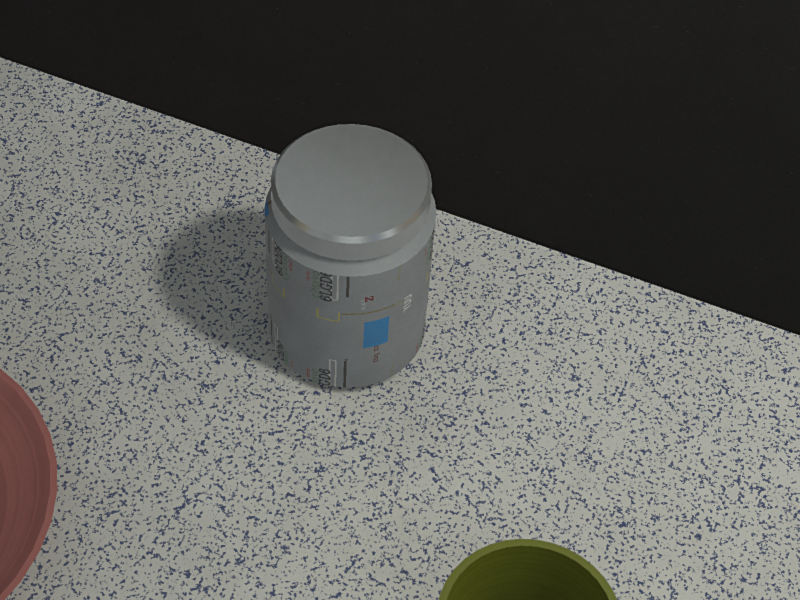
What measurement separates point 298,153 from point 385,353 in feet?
0.334

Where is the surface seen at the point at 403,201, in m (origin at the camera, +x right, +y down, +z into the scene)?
(0.001, -0.042, 0.670)

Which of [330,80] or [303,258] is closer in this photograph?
[303,258]

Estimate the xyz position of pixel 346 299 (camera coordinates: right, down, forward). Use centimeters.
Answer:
(-2.3, 0.0, 68.2)

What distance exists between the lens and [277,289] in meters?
0.703

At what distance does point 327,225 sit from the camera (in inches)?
25.97

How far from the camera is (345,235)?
0.657 meters

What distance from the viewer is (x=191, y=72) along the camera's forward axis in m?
1.275

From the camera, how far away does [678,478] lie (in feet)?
2.356

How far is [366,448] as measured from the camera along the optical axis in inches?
28.36

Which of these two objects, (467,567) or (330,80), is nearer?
(467,567)

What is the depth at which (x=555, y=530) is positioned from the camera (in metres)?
0.698

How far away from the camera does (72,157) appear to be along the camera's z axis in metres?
0.822

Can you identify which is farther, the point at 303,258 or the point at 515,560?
the point at 303,258

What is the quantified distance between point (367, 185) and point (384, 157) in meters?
0.018

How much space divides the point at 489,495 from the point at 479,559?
4.69 inches
